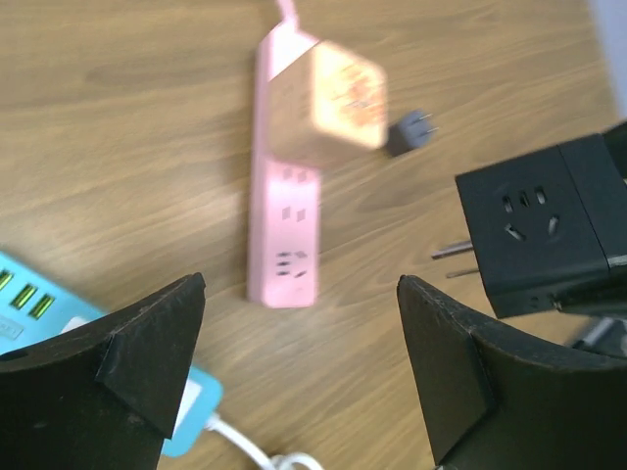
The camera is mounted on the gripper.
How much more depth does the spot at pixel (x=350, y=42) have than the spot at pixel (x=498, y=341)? 10.2 inches
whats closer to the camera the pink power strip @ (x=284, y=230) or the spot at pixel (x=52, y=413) the spot at pixel (x=52, y=413)
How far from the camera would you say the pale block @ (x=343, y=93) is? 8.9 inches
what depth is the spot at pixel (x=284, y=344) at 11.4 inches
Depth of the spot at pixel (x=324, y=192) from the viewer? 12.5 inches
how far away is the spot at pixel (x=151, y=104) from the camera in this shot 10.1 inches
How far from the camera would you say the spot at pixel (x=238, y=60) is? 11.4 inches
